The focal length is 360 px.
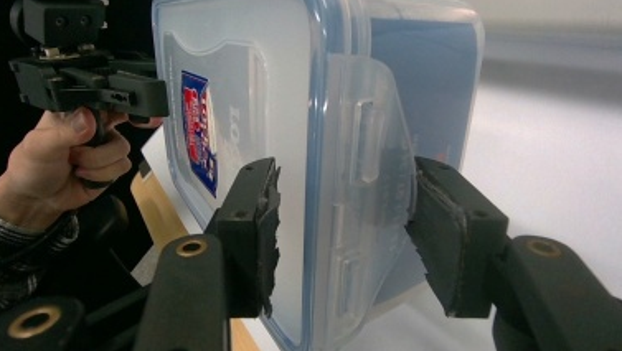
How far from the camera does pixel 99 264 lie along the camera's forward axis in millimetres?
419

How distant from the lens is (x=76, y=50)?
0.860ft

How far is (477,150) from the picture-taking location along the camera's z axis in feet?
0.683

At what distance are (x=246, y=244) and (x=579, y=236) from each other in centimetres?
15.8

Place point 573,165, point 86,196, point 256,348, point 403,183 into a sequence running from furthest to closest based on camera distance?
point 86,196, point 256,348, point 573,165, point 403,183

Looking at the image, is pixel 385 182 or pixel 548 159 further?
pixel 548 159

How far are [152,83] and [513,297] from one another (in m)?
0.214

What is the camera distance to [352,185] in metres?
0.088

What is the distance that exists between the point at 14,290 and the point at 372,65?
406 mm

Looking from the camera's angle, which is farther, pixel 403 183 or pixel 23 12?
pixel 23 12

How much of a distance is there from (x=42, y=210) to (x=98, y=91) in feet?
0.479

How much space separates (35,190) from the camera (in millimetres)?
276

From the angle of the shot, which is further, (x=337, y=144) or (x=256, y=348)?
(x=256, y=348)

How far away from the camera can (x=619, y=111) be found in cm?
17.3

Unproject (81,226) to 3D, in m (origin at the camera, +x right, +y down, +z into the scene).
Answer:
(-0.255, 0.057, 0.398)

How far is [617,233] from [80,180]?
0.349 meters

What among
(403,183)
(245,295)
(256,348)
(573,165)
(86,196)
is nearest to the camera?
(245,295)

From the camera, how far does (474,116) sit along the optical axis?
0.728ft

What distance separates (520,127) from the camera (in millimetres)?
200

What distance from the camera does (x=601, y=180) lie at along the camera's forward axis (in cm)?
16.3

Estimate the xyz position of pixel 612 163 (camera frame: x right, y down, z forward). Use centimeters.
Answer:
(14.0, -0.5, 16.4)

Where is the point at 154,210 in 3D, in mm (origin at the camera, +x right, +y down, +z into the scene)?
(-197, 44, 451)

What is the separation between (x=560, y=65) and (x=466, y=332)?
160 millimetres
